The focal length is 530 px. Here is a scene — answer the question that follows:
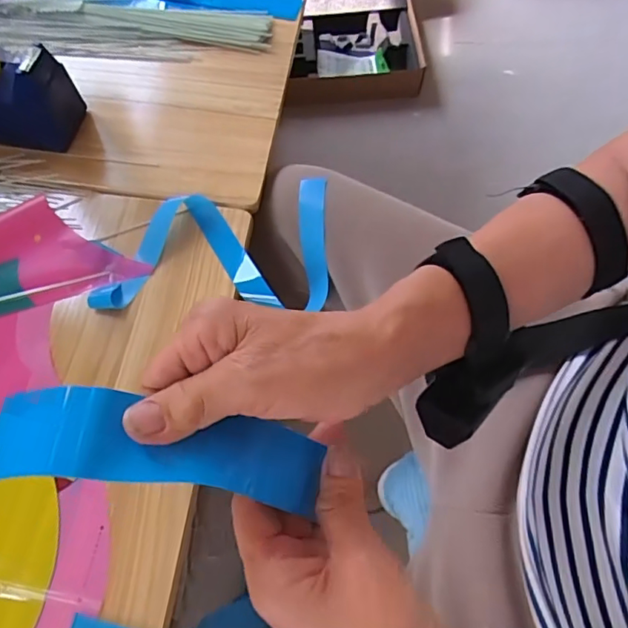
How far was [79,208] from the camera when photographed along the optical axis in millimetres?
510

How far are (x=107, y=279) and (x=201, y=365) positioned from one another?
286mm

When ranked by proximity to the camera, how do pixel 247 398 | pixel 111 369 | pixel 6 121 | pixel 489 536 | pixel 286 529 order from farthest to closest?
pixel 6 121
pixel 111 369
pixel 489 536
pixel 286 529
pixel 247 398

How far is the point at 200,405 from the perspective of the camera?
0.754 ft

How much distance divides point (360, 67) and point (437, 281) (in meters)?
1.101

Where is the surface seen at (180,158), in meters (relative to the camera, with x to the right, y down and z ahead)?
(-0.142, -0.165, 0.538)

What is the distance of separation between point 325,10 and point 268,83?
2.723 ft

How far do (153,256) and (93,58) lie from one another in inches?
11.41

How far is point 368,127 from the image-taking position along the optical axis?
4.024ft

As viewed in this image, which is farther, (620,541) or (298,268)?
(298,268)

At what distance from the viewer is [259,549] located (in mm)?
255

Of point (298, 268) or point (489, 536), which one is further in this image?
point (298, 268)

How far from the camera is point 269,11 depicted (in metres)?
0.616

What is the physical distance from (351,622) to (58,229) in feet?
1.369

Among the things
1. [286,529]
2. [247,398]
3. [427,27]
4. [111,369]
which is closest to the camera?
[247,398]

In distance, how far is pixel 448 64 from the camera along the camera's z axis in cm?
125.6

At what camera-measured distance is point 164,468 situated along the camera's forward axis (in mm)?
228

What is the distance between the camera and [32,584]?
37.4cm

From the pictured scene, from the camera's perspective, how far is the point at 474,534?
0.392 metres

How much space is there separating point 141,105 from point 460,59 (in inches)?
37.74

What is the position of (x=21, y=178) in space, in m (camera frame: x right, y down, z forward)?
(-0.306, -0.142, 0.514)

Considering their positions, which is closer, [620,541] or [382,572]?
[382,572]

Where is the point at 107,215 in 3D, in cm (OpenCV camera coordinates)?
(-21.2, -10.1, 51.5)
